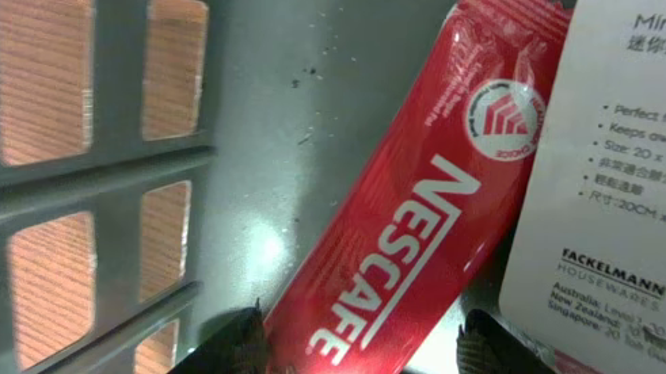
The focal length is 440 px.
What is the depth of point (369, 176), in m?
0.083
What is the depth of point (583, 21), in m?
0.067
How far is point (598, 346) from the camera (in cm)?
6.9
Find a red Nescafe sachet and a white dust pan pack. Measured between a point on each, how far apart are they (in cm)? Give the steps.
Red Nescafe sachet: at (427, 190), depth ≈ 8.0 cm
White dust pan pack: at (658, 136), depth ≈ 6.2 cm
Gap across the image ≈ 3.1 cm
Depth gap = 8.0 − 6.2 = 1.8 cm
Total distance = √(gap across the image² + depth gap²) = √(3.1² + 1.8²) = 3.6 cm
